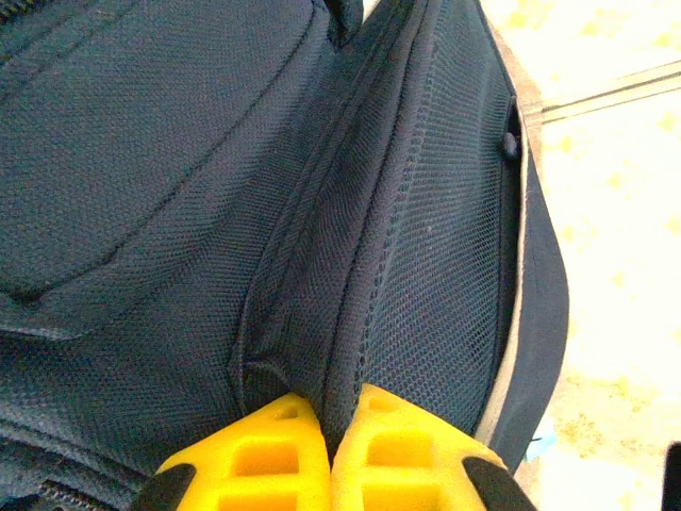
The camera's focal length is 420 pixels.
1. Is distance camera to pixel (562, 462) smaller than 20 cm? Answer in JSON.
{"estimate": false}
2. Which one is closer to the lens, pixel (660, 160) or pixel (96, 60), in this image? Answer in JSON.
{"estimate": "pixel (96, 60)"}
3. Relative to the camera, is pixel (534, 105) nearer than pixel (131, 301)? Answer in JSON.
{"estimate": false}
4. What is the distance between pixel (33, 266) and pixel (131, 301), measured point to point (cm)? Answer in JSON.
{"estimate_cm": 1.9}
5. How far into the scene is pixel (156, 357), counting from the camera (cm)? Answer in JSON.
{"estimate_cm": 9.3}
